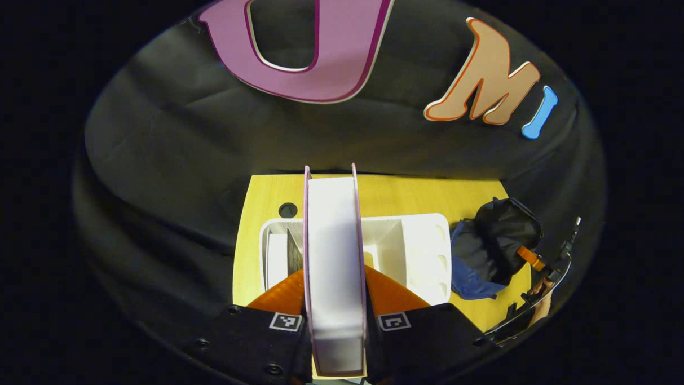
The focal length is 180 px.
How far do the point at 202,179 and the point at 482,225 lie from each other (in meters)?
0.87

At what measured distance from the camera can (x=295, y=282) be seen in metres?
0.11

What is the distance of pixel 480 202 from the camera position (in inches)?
23.52

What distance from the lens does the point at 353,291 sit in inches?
3.65

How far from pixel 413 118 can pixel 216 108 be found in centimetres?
38.3

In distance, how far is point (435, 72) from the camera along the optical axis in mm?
197

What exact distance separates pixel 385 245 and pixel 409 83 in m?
0.37

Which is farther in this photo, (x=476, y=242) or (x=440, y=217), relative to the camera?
(x=476, y=242)

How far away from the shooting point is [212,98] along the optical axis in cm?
22.6

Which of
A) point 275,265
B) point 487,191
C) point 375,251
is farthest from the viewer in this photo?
point 487,191

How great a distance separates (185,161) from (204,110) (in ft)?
0.58

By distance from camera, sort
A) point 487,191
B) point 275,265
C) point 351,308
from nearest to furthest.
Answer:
point 351,308, point 275,265, point 487,191

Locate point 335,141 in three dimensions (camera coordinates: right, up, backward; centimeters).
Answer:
(-1.4, 12.6, -37.6)

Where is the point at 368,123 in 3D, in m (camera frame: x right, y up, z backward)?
(0.052, 0.150, -0.322)

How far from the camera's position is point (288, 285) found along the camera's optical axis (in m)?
0.10

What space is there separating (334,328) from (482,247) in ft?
2.02

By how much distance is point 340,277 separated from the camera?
0.10m

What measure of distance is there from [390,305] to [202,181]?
0.54 meters

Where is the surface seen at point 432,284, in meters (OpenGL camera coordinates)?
(0.182, -0.208, -0.282)

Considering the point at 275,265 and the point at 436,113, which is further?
the point at 436,113

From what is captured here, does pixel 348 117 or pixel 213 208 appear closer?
pixel 348 117

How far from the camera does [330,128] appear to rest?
1.105 feet

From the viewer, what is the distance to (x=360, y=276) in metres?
0.10
